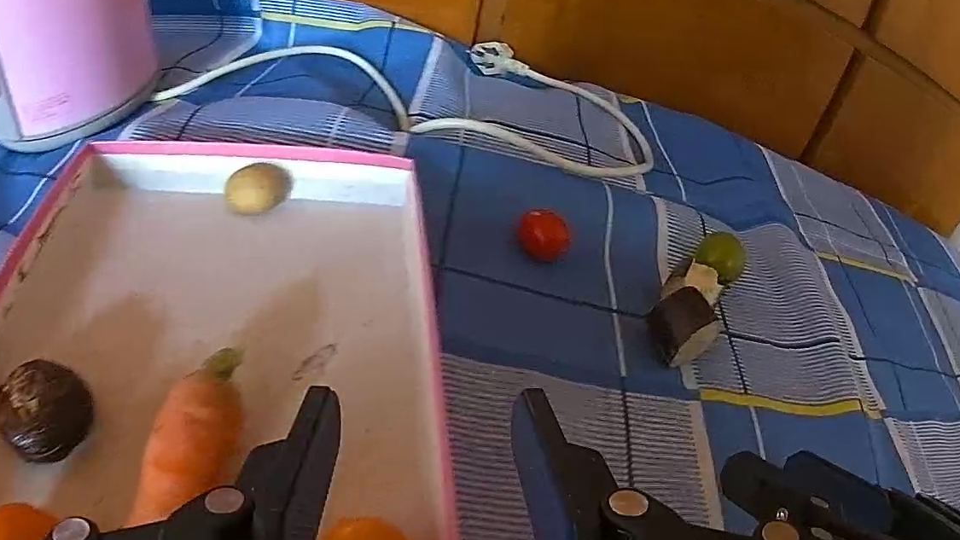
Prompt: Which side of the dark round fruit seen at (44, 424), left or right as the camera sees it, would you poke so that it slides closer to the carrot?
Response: left

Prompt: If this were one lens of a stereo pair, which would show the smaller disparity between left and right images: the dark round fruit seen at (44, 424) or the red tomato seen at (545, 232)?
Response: the red tomato

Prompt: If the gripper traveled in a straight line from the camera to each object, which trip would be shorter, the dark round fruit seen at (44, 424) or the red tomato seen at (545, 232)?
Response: the dark round fruit

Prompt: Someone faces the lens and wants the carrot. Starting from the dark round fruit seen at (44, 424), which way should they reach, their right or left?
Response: left

